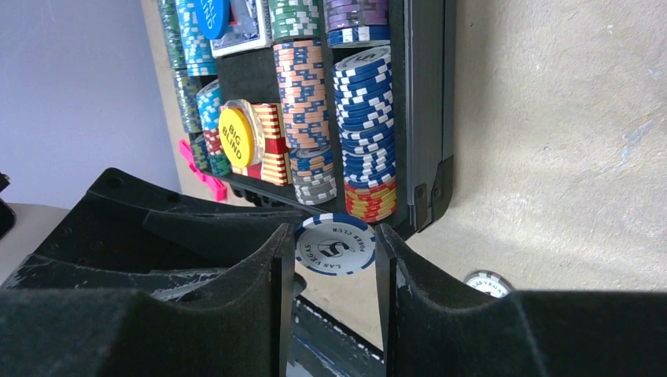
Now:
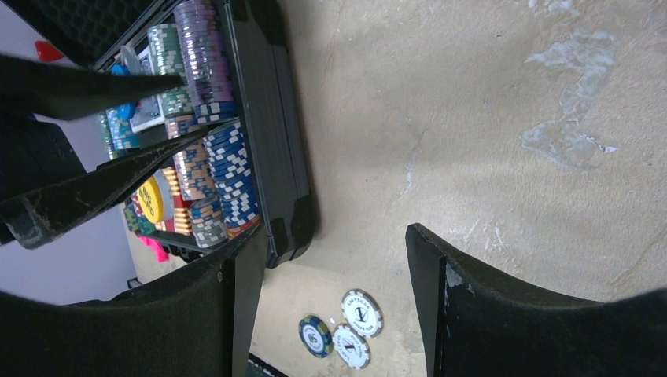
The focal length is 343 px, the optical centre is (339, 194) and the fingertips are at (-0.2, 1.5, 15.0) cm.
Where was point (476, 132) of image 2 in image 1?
out of view
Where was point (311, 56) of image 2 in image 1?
out of view
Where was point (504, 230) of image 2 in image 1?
out of view
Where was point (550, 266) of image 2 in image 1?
out of view
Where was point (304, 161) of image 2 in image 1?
[452, 114]
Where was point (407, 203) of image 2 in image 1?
[609, 185]
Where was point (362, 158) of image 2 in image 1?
[547, 118]
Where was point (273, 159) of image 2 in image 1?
[427, 112]
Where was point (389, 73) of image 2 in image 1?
[640, 1]
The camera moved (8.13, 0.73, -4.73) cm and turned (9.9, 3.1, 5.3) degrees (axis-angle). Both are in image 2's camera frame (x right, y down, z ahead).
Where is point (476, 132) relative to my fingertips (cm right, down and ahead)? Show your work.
Same point in image 1: out of view, so can't triangulate
Depth by eye ~ 18.2 cm
Right of the camera = (x - centre x) * depth / focal length = (476 - 339) * 18.2 / 343 = 7.3 cm
Down from the camera = (y - centre y) * depth / focal length = (132 - 194) * 18.2 / 343 = -3.3 cm
From the fingertips = (right, down, depth) - fingertips = (7.3, -3.3, 18.2) - (-0.2, 1.5, 15.0) = (7.5, -4.8, 3.2) cm
Would closing now pinch that exact spot? no
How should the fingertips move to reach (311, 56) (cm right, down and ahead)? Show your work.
Same point in image 1: out of view, so can't triangulate
Depth by eye ~ 24.8 cm
Right of the camera = (x - centre x) * depth / focal length = (311 - 339) * 24.8 / 343 = -2.0 cm
Down from the camera = (y - centre y) * depth / focal length = (56 - 194) * 24.8 / 343 = -10.0 cm
From the fingertips = (right, down, depth) - fingertips = (-2.0, -10.0, 24.8) - (-0.2, 1.5, 15.0) = (-1.8, -11.5, 9.8) cm
Would closing now pinch that exact spot? no
